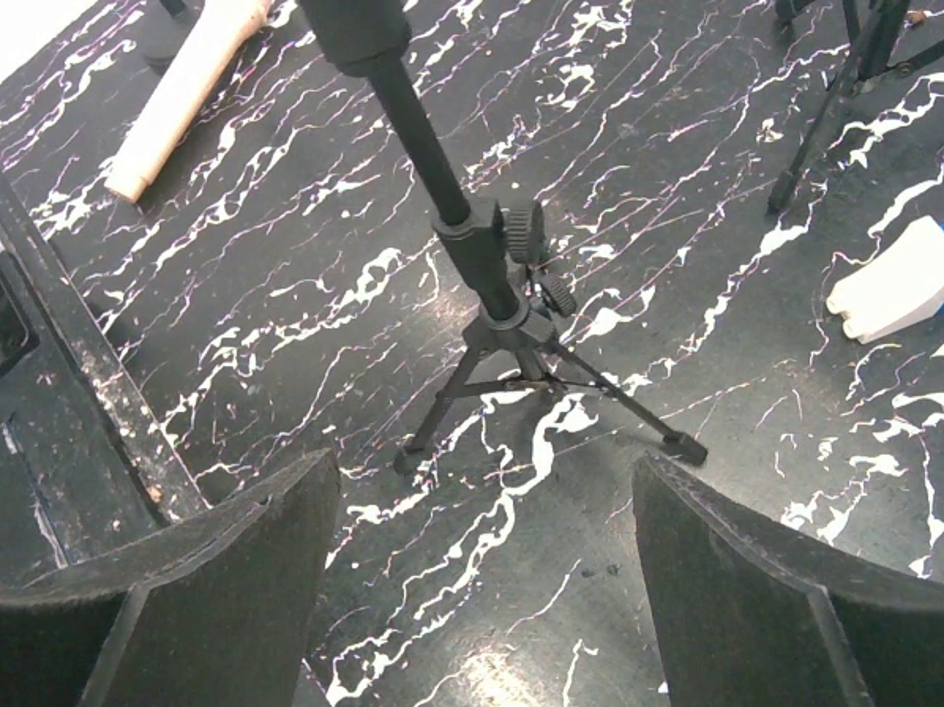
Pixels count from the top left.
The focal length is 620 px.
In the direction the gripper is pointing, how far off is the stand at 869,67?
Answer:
27.7 cm.
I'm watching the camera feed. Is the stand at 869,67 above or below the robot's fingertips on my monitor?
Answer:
Above.
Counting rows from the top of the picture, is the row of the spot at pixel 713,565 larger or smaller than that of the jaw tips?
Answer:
Larger.
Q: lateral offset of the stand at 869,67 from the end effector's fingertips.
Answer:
Right 21.4 cm.
